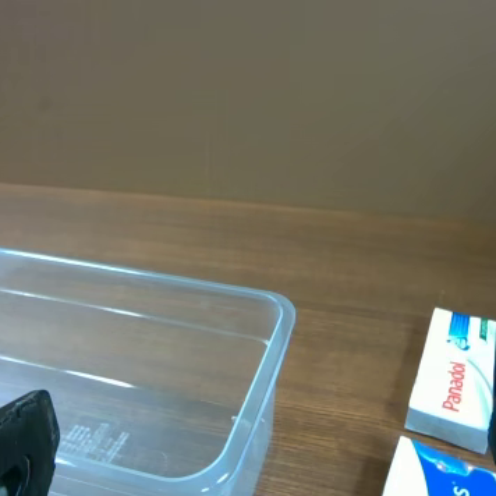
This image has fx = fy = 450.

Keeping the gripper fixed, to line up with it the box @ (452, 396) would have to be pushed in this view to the left.
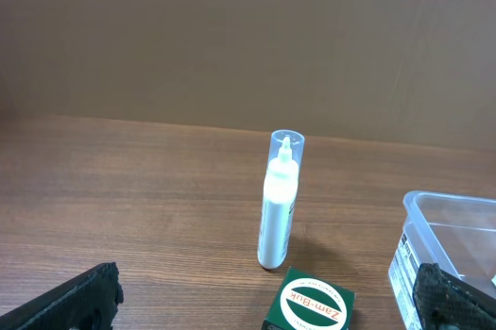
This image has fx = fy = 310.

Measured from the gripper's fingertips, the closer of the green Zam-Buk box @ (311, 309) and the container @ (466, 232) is the green Zam-Buk box.
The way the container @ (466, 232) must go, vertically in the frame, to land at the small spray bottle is up.
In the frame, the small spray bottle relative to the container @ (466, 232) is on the left.
